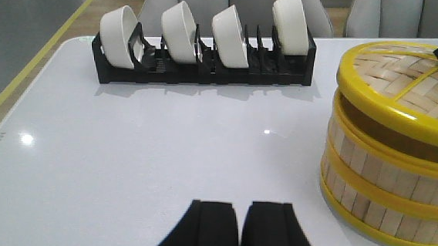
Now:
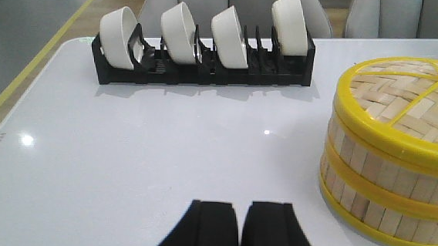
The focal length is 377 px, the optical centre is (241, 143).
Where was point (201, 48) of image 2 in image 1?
[202, 48]
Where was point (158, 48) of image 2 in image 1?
[158, 47]
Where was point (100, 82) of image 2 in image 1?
[100, 82]
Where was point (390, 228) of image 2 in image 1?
[391, 228]
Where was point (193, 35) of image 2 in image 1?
[193, 34]
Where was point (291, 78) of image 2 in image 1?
[292, 77]
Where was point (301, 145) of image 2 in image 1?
[301, 145]
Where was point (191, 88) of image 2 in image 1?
[191, 87]
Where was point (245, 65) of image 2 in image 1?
[246, 65]
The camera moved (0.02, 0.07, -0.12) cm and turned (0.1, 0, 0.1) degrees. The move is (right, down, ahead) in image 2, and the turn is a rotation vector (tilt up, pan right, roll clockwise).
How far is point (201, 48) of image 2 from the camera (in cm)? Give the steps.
In image 1: (202, 48)
Lens distortion: small
Without the rotation = (202, 48) rotated by (-0.1, 0, -0.1) degrees = (202, 49)
Parallax in x = 202 - 201 = 1 px, too small to triangulate
Estimated depth ≈ 77.4 cm
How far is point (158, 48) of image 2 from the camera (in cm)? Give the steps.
In image 1: (158, 47)
Lens distortion: small
Without the rotation = (158, 47) rotated by (-0.1, 0, -0.1) degrees = (158, 48)
Parallax in x = 158 - 158 = 0 px, too small to triangulate
Estimated depth ≈ 82.8 cm
